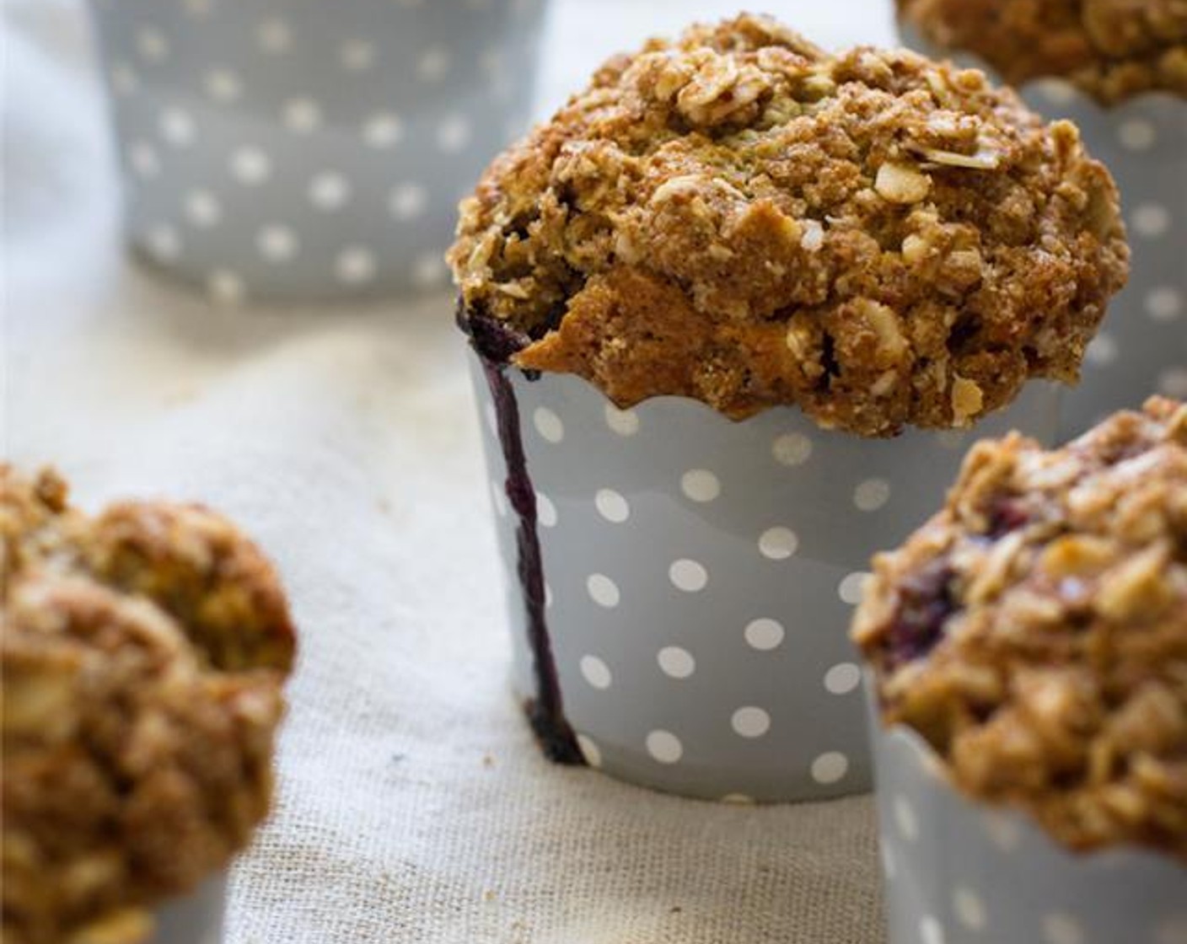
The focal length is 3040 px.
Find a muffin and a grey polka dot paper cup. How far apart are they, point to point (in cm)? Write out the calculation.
Muffin: pixel (751, 372), depth ~ 31.6 cm
Grey polka dot paper cup: pixel (698, 576), depth ~ 33.4 cm
Difference across the image ~ 2.2 cm
Depth difference = 33.4 - 31.6 = 1.8 cm
Total distance = sqrt(difference across the image**2 + depth difference**2) = sqrt(2.2**2 + 1.8**2) = 2.8 cm
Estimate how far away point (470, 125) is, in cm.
44.3
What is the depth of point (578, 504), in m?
0.34
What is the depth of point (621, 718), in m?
0.35
